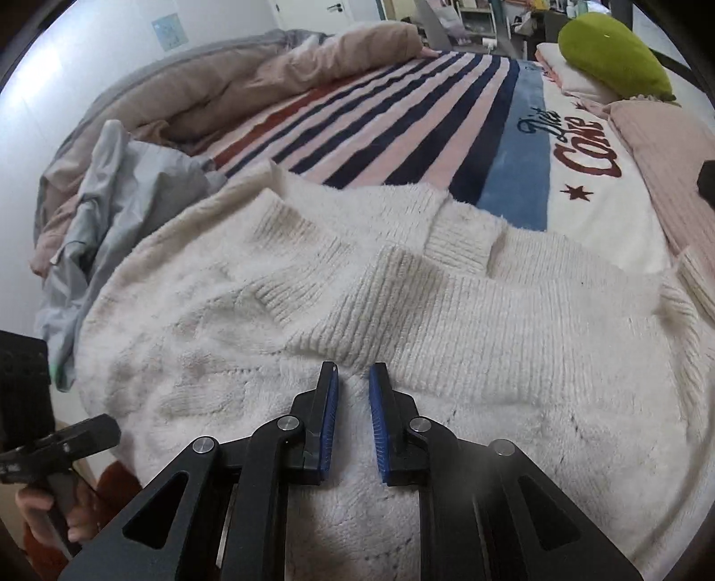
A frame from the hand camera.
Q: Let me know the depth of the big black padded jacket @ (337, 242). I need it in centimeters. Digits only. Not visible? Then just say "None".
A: None
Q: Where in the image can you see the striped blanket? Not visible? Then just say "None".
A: (402, 112)
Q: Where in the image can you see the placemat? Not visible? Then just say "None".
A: None
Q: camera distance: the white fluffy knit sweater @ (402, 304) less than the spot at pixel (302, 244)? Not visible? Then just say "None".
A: Yes
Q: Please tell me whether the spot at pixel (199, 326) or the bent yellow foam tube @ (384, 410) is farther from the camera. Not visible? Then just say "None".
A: None
